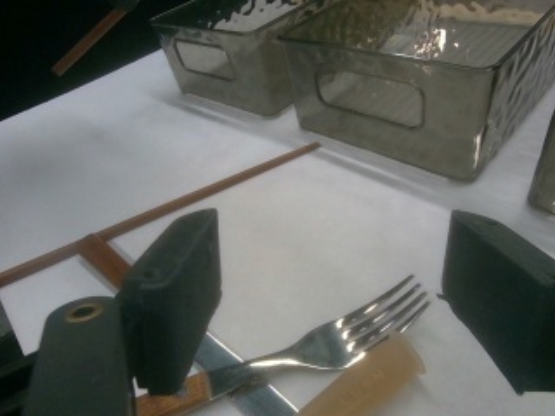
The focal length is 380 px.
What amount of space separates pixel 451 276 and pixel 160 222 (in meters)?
0.216

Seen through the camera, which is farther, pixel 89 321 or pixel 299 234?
pixel 299 234

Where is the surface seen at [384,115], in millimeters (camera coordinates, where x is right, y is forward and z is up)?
(70, 242, 60)

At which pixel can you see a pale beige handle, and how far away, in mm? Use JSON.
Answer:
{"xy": [373, 378], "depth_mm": 147}

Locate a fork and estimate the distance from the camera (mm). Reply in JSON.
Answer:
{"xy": [339, 338], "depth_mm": 176}

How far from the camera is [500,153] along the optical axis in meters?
0.244

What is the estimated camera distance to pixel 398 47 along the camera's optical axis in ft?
1.253

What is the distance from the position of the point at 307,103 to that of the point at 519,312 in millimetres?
242

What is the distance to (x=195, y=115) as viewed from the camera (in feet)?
1.236

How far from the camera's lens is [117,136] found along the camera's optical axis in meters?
0.378

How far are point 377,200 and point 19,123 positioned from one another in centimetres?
42.5

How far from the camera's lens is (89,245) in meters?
0.256

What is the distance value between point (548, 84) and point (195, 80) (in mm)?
313

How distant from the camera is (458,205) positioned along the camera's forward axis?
0.221 metres

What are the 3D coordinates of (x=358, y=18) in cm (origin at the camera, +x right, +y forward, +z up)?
(7.1, 32.4, 16.6)

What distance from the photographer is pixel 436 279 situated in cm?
18.9

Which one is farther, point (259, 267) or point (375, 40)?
point (375, 40)

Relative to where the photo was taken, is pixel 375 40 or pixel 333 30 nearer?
pixel 333 30

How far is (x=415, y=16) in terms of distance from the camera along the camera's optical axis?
391 mm
